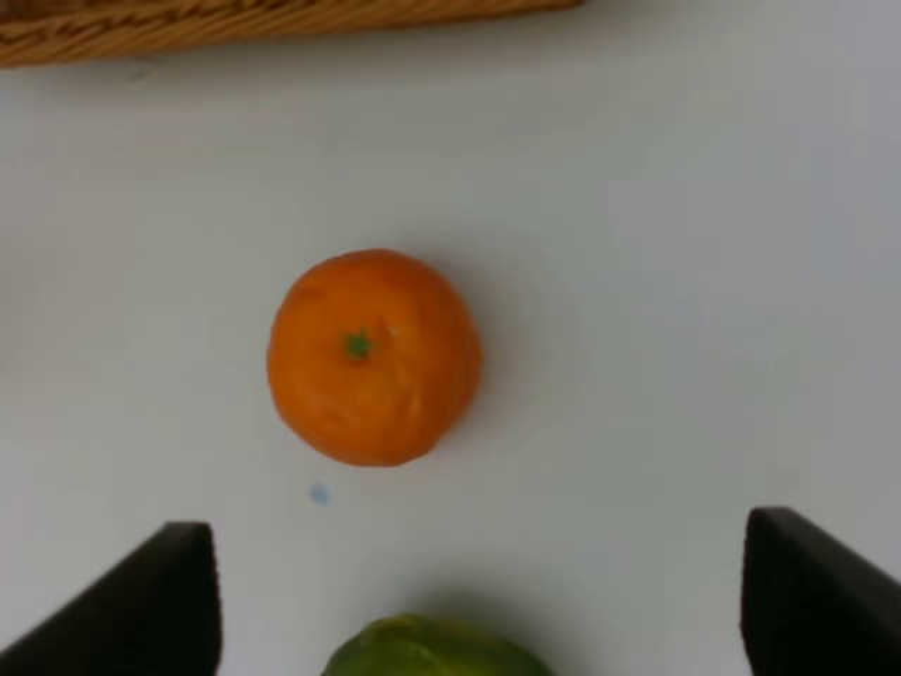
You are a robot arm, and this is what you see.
Operator: How far must I push the gripper forward so the fingertips line up with the green citrus fruit @ (431, 647) in centimeters?
Robot: 11.8 cm
Operator: Up or down, going by the wrist camera, to point the end effector at the green citrus fruit @ (431, 647)?
Robot: Down
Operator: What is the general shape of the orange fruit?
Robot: Round and slightly flattened
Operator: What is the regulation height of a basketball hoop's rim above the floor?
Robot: The rim of a regulation basketball hoop stands 10 feet, or about 3.05 metres, above the floor.
Operator: State the lateral offset of the light orange-tan wicker basket @ (211, 26) with respect to the gripper tips. Report lengths in centimeters.
Robot: Left by 9.5 cm
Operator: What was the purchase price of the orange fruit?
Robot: The purchase price of the orange fruit cannot be determined from the photo.
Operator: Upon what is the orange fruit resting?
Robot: The orange fruit is resting on a pale, plain surface.
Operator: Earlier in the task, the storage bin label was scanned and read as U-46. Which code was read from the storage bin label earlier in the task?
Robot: The storage bin label was read as U-46.
